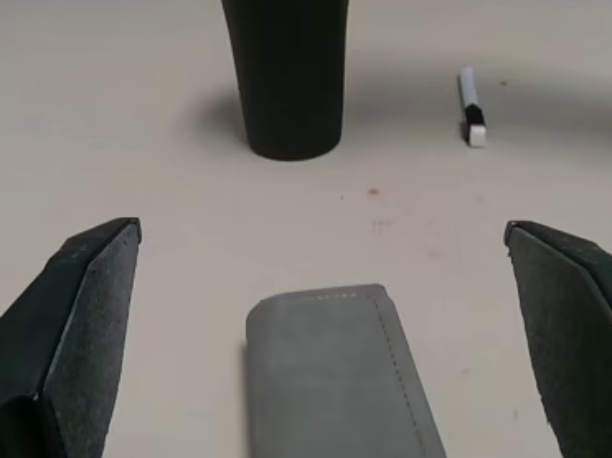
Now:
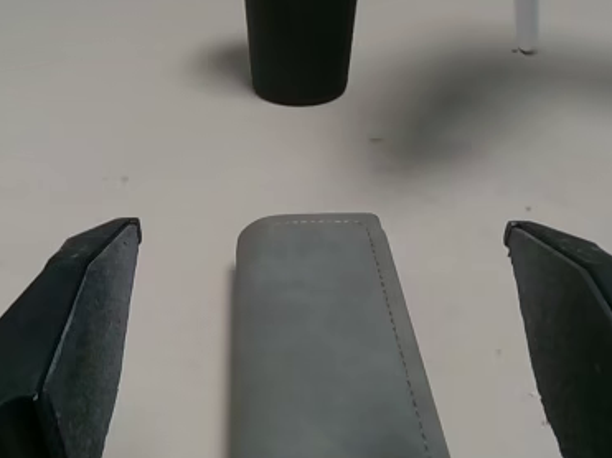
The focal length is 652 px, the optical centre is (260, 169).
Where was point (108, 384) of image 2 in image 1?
on the gripper
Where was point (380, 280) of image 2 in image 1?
[392, 358]
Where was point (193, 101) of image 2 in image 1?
[190, 163]
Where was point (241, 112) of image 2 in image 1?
[239, 172]
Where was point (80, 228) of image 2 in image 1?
hidden
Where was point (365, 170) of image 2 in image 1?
[366, 227]
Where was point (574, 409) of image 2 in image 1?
on the gripper
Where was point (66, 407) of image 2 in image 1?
on the gripper
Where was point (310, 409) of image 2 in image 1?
out of view
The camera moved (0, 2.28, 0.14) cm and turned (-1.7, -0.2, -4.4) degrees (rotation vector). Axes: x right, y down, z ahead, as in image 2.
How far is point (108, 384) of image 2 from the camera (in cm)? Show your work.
In image 1: it moves with the camera, so can't triangulate
Estimated depth ~ 9.8 cm
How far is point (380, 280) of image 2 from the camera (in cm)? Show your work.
In image 1: (392, 358)
Lens distortion: small
Without the rotation = (392, 358) rotated by (1.7, 0.2, 4.4) degrees = (379, 347)
Disparity in y = 347 - 280 = 67 px
Pixels from centre = 347 - 169 = 178 px
Depth = (focal length * move down - pixels from centre * move ahead) / disparity = (652 * 2.28 - 178 * 0.14) / 67 = (1486.56 - 24.92) / 67 = 1461.64 / 67 = 21.8 cm
